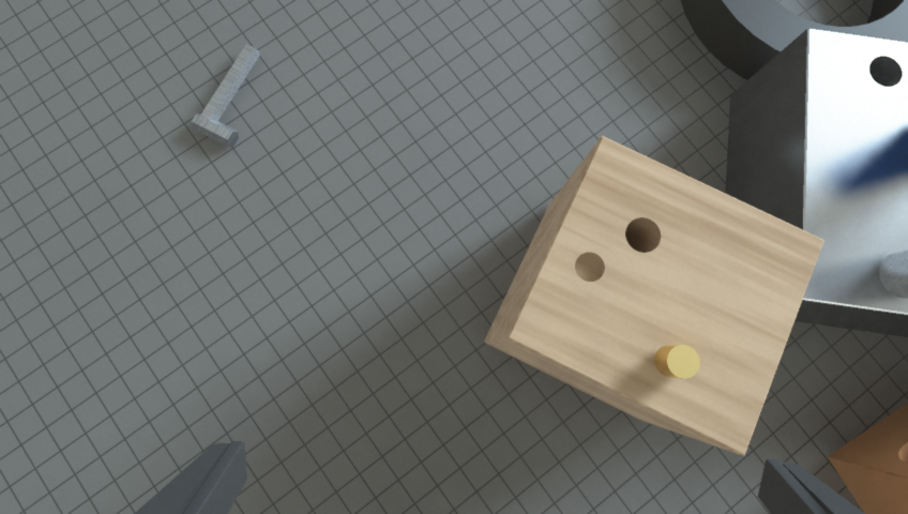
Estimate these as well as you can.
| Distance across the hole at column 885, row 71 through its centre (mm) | 12 |
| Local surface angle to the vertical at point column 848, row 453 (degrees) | 0 |
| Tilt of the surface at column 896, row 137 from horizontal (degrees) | 0 |
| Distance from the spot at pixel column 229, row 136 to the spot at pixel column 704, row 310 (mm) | 195 |
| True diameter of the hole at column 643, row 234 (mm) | 10 |
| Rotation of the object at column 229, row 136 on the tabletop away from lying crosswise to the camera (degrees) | 63 |
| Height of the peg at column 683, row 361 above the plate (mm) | 8 |
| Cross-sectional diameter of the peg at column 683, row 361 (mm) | 9 |
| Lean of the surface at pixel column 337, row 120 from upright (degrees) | 90 |
